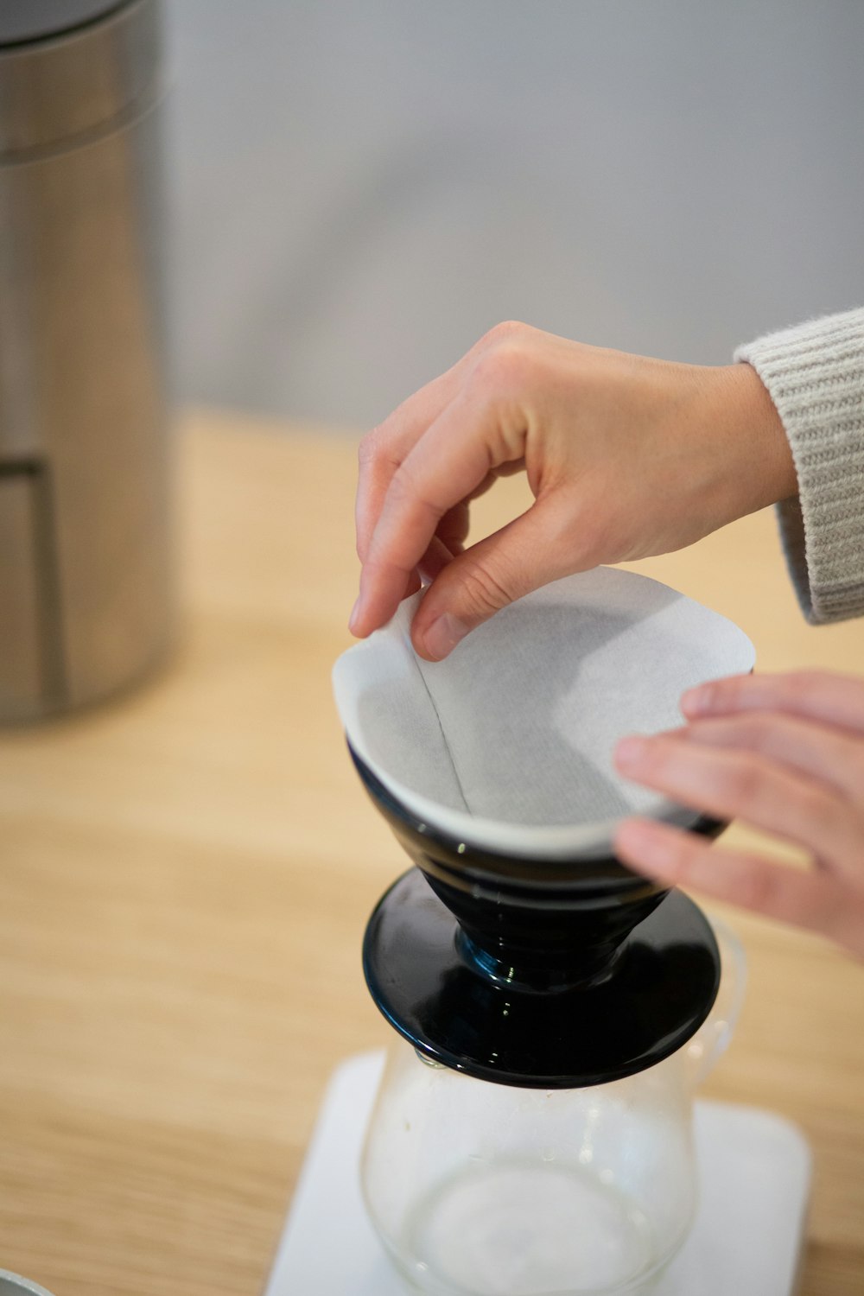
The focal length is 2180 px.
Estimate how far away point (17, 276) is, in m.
0.84
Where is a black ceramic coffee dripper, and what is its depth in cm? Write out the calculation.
Pixel: (534, 961)
Edge pixels: (373, 917), (710, 1007)
Size in the image = √((710 − 373)² + (1007 − 917)²) = 349 px
True size ≈ 9.7 cm
Depth = focal length × true size ÷ size in the image = 2180 × 9.7 ÷ 349 = 60.6 cm
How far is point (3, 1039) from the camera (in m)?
0.80
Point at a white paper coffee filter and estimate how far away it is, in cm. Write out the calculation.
Pixel: (535, 708)
Edge pixels: (368, 762), (749, 642)
Size in the image = √((749 − 368)² + (762 − 642)²) = 399 px
True size ≈ 11.2 cm
Depth = focal length × true size ÷ size in the image = 2180 × 11.2 ÷ 399 = 61.2 cm
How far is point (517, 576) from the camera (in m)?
0.62
